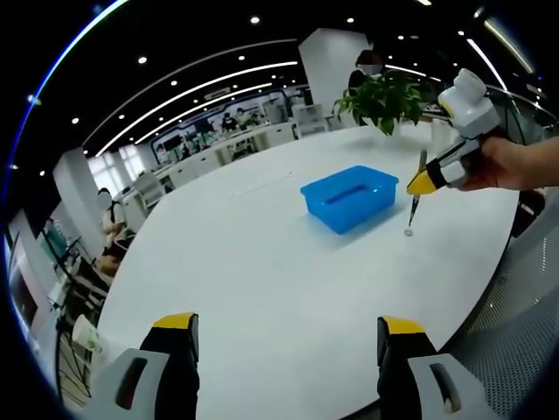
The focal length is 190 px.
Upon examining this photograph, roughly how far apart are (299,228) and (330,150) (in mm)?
523

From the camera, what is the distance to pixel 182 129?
13.503ft

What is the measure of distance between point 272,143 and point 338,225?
2565 millimetres

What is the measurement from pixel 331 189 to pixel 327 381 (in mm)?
348

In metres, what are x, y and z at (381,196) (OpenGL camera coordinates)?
(0.166, 0.057, -0.305)

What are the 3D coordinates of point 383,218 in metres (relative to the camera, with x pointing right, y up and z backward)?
(0.172, 0.017, -0.308)

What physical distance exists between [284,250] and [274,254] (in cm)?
1.7

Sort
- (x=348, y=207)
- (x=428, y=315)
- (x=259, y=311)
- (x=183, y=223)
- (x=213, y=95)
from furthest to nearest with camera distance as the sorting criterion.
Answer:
1. (x=213, y=95)
2. (x=183, y=223)
3. (x=348, y=207)
4. (x=259, y=311)
5. (x=428, y=315)

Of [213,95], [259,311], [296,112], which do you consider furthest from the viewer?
[213,95]

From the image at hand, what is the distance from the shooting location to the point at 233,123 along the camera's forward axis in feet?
14.54

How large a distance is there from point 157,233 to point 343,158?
712mm

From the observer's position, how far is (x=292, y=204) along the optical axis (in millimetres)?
429

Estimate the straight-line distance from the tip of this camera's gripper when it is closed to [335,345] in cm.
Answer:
9.7

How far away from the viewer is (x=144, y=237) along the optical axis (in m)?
0.54

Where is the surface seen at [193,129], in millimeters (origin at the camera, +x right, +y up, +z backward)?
(-2770, 2792, -4221)

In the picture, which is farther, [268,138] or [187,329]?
[268,138]

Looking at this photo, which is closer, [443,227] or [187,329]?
[187,329]

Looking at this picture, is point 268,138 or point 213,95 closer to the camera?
point 268,138

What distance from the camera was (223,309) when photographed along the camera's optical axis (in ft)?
0.78

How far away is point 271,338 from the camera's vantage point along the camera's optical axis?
191 mm

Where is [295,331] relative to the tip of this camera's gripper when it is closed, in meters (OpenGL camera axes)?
(0.003, -0.063, -0.076)

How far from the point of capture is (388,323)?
8.3 centimetres

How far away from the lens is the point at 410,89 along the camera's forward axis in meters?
0.45

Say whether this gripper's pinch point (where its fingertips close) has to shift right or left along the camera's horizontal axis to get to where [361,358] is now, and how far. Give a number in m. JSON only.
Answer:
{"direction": "right", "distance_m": 0.070}

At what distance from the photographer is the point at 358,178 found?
0.40 metres

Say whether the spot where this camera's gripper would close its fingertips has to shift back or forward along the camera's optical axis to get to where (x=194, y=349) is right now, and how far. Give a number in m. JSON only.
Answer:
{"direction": "back", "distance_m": 0.044}

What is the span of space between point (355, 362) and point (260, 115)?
5.54 meters
